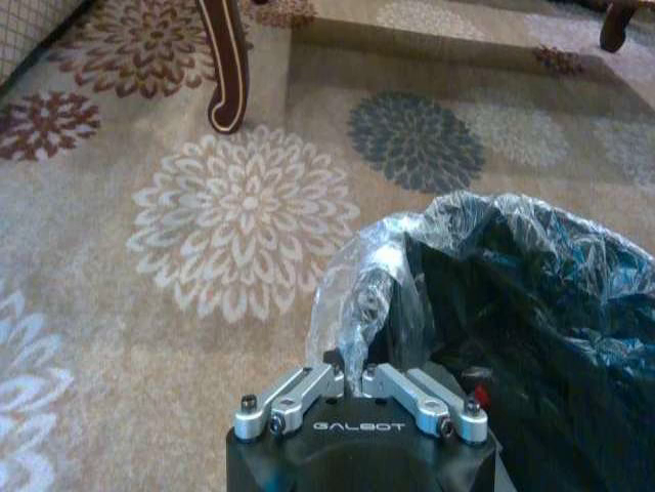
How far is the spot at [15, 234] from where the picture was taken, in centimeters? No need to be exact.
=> Around 57 centimeters.
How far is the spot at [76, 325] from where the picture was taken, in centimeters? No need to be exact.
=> Around 50 centimeters.
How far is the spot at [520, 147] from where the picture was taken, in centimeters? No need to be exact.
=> Around 92 centimeters.
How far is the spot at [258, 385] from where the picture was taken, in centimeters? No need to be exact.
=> Around 48 centimeters.
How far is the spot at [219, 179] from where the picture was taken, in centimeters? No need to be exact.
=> Around 70 centimeters.
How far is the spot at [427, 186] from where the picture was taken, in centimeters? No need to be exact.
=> Around 78 centimeters.
